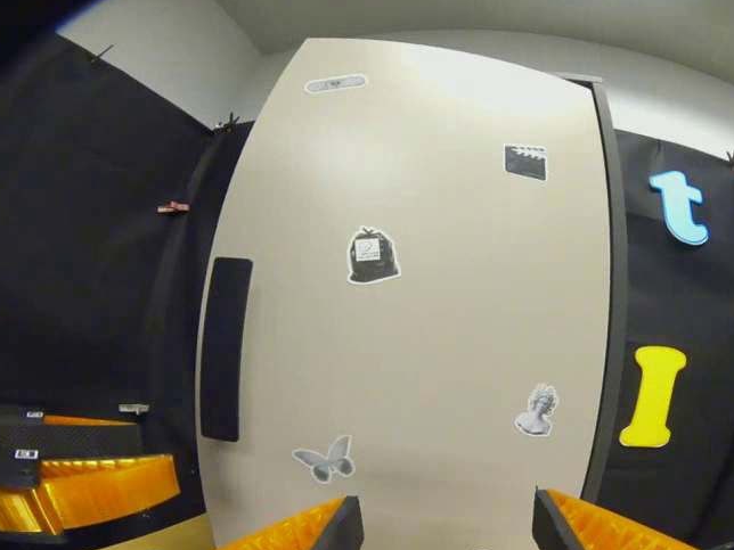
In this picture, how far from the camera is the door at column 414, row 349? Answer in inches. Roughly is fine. 13 in.
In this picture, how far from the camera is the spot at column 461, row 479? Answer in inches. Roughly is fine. 11 in.
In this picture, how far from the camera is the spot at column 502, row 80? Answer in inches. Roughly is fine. 15 in.
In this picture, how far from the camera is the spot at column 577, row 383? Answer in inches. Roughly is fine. 11 in.
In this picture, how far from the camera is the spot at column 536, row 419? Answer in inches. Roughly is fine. 11 in.
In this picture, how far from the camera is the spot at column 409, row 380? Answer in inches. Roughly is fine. 12 in.
